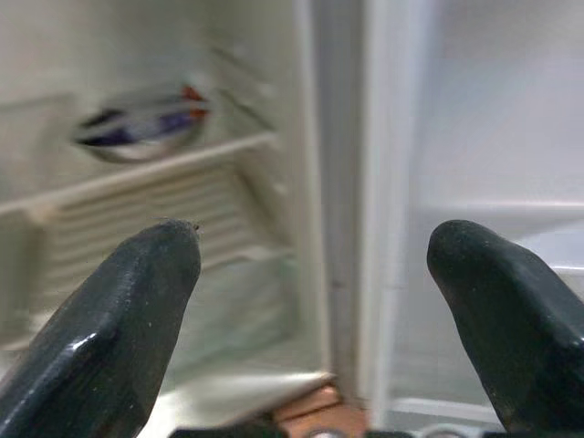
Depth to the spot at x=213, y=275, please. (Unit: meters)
0.523m
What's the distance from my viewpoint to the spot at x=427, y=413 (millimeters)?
433mm
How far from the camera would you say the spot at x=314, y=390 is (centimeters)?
64.5cm
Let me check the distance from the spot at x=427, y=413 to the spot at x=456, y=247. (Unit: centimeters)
42.6cm
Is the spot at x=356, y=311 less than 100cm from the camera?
yes
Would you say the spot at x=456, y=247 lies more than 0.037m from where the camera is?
yes
